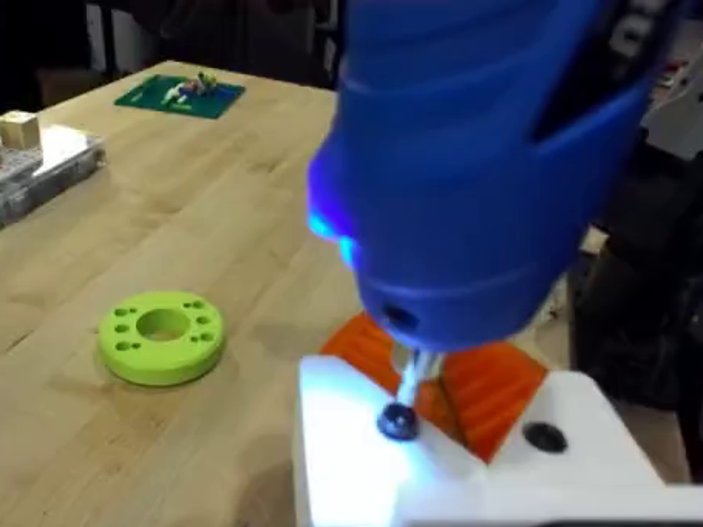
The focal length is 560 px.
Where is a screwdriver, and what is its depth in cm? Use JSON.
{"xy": [481, 155], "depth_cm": 7.4}
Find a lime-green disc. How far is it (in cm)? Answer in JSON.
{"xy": [163, 336], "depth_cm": 41.8}
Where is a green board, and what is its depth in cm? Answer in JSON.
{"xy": [183, 95], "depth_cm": 89.8}
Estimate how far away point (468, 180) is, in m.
0.08
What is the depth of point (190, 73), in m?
1.02
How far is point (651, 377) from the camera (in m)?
0.40
